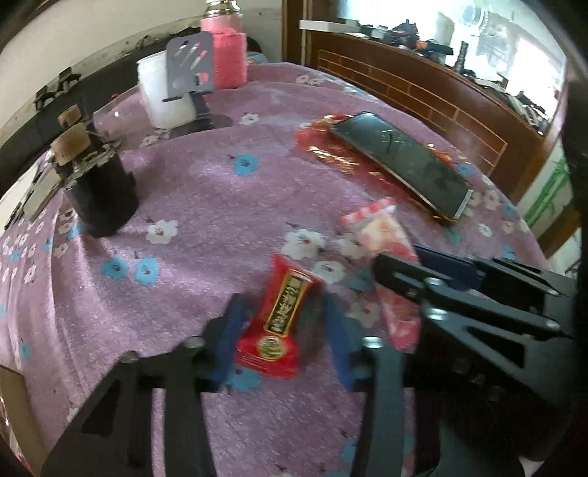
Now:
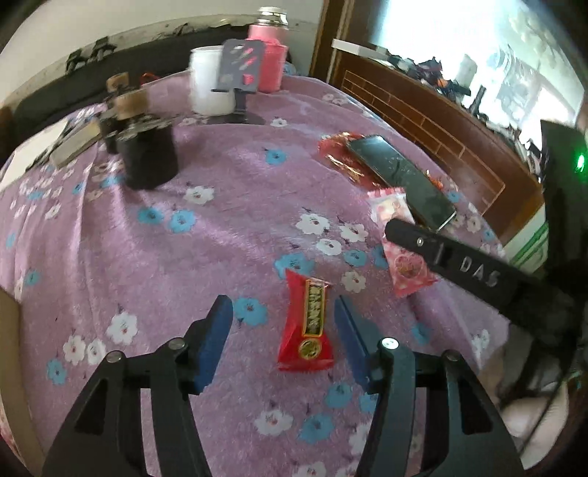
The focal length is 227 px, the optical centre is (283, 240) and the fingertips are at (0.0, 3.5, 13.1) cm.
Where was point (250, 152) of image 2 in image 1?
[215, 164]
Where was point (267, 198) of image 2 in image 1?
[241, 220]
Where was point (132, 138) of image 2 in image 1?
[74, 185]
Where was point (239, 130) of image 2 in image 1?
[200, 139]
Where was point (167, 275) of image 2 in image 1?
[141, 340]
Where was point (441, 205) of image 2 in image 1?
[452, 184]
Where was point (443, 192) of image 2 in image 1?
[452, 166]
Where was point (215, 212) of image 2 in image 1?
[182, 253]
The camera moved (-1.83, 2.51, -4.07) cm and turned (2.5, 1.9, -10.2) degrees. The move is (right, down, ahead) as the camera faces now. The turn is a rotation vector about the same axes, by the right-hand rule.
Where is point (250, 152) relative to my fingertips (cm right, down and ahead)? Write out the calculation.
In image 1: (215, 164)
Lens distortion: small
With the camera's turn undone = (215, 164) rotated by (-2.5, -1.9, 10.2) degrees = (221, 163)
Disparity in x = 221 − 250 = -29 px
Pixels from centre = 221 − 283 = -62 px
Depth = (focal length × move right − pixels from centre × move ahead) ÷ disparity = (227 × (-1.83) − (-62) × (-4.07)) ÷ (-29) = (-415.41 − 252.34) ÷ (-29) = -667.75 ÷ (-29) = 23.0 cm
Right of the camera ≈ -3.5 cm
Down from the camera ≈ -9.5 cm
From the fingertips = (right, down, depth) − fingertips = (-3.5, -9.5, 23.0) − (0.0, 3.5, 13.1) = (-3.5, -13.0, 9.9) cm
Between the fingers? no
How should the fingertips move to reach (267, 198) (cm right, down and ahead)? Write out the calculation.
In image 1: (241, 220)
Lens distortion: small
With the camera's turn undone = (241, 220) rotated by (-2.5, -1.9, 10.2) degrees = (237, 222)
Disparity in x = 237 − 267 = -30 px
Pixels from centre = 237 − 283 = -46 px
Depth = (focal length × move right − pixels from centre × move ahead) ÷ disparity = (227 × (-1.83) − (-46) × (-4.07)) ÷ (-30) = (-415.41 − 187.22) ÷ (-30) = -602.63 ÷ (-30) = 20.1 cm
Right of the camera = (x − centre x) × depth ÷ focal length = (267 − 283) × 20.1 ÷ 227 = -1.4 cm
Down from the camera = (y − centre y) × depth ÷ focal length = (198 − 240) × 20.1 ÷ 227 = -3.7 cm
From the fingertips = (right, down, depth) − fingertips = (-1.4, -3.7, 20.1) − (0.0, 3.5, 13.1) = (-1.4, -7.2, 7.0) cm
Between the fingers? no
